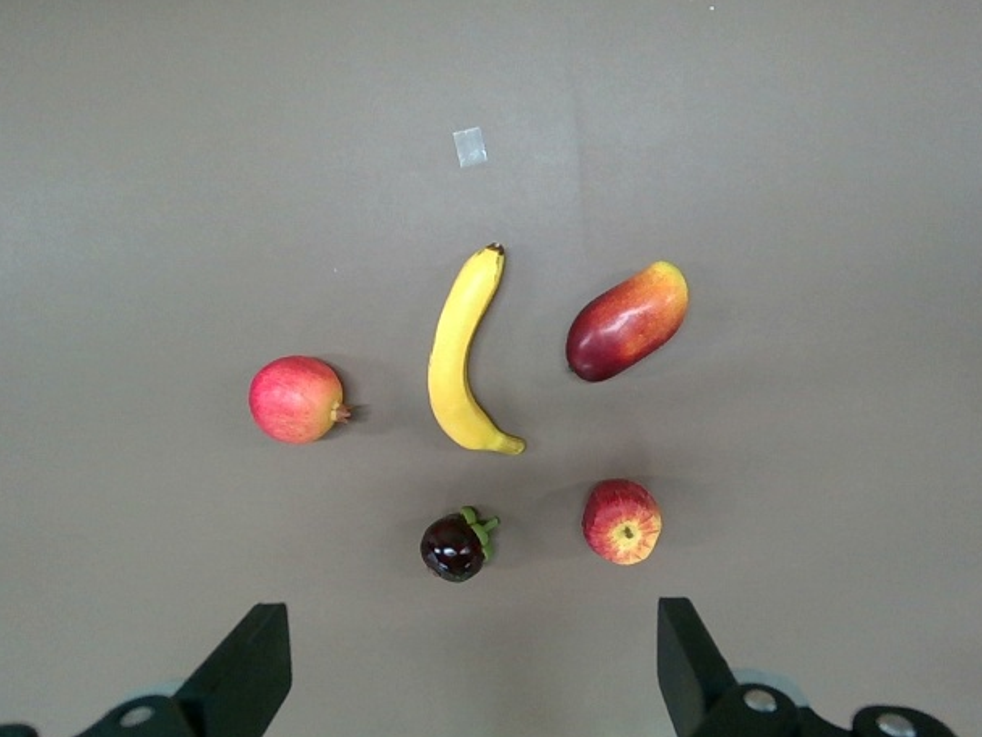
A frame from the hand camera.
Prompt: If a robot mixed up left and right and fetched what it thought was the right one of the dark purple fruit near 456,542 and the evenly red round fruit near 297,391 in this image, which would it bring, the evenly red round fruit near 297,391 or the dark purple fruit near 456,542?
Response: the evenly red round fruit

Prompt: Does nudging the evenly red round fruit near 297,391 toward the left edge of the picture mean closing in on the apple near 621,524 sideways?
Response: no

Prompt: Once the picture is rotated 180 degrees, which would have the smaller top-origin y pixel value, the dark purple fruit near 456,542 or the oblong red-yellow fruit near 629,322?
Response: the dark purple fruit

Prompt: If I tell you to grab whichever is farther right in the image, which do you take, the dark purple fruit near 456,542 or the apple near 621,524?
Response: the apple

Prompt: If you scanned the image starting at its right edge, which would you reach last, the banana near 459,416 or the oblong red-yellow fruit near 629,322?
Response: the banana

